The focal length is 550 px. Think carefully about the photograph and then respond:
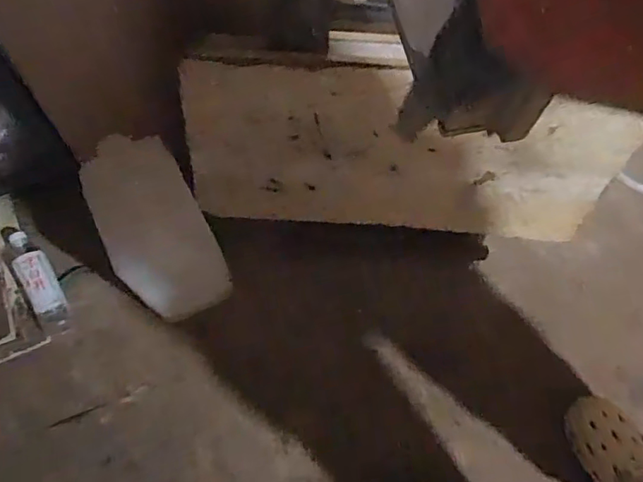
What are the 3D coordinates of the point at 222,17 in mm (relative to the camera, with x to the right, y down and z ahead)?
(-152, -343, 825)

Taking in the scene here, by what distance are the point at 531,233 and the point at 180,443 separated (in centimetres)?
75.7

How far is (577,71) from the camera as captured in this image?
0.320 meters

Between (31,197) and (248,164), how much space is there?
54.5 centimetres

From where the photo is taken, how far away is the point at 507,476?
1013 millimetres

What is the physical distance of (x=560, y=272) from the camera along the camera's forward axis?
3.910 feet

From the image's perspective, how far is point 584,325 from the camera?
117.2cm

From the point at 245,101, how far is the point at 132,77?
0.205m

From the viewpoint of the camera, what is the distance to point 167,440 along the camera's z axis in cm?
101.2

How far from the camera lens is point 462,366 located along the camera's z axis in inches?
43.83

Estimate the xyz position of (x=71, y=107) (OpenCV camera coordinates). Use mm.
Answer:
(-409, -218, 872)

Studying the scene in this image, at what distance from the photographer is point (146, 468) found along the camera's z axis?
0.991m

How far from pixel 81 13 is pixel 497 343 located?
3.137ft

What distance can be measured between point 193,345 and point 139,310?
134 mm

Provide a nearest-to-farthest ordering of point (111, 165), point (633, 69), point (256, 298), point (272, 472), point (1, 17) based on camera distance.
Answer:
point (633, 69)
point (1, 17)
point (111, 165)
point (272, 472)
point (256, 298)

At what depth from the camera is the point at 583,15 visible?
0.305 metres

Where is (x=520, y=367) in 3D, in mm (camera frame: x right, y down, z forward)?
(397, 252, 1119)

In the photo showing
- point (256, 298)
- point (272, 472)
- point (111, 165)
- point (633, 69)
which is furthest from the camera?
point (256, 298)

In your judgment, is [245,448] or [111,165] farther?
[245,448]

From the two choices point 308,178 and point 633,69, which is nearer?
point 633,69

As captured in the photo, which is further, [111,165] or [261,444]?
[261,444]

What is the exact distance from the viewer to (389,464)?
39.81 inches

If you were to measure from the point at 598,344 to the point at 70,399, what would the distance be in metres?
1.061
